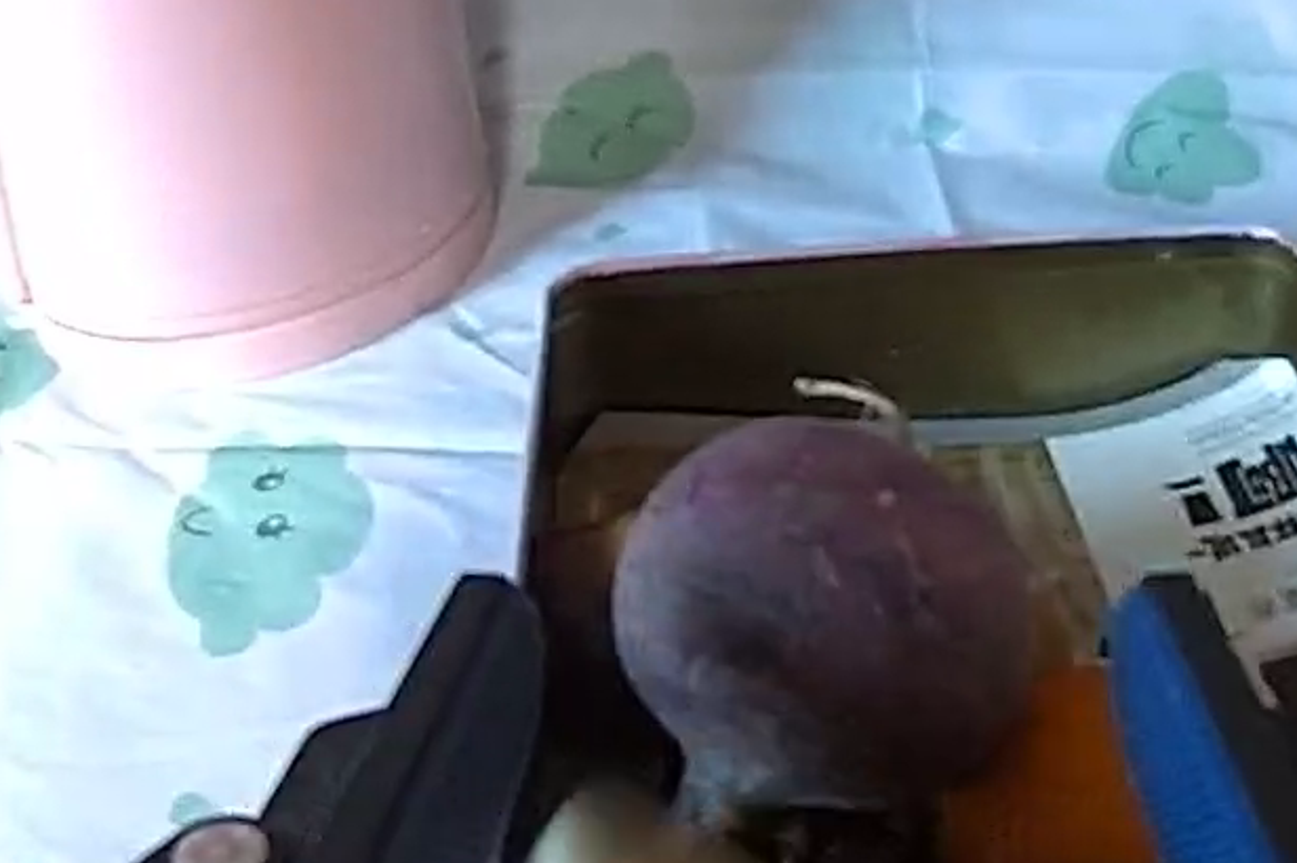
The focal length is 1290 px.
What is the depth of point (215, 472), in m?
0.254
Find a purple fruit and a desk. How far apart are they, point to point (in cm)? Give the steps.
Purple fruit: pixel (820, 609), depth: about 13.7 cm
Desk: pixel (9, 520), depth: about 23.6 cm
Difference across the image: about 17.6 cm
Depth difference = 23.6 - 13.7 = 9.9 cm
Distance = sqrt(difference across the image^2 + depth difference^2) = sqrt(17.6^2 + 9.9^2) = 20.2 cm
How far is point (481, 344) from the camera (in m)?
0.300
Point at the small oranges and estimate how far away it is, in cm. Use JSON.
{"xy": [1045, 857], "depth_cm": 14.2}
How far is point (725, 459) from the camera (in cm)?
15.3
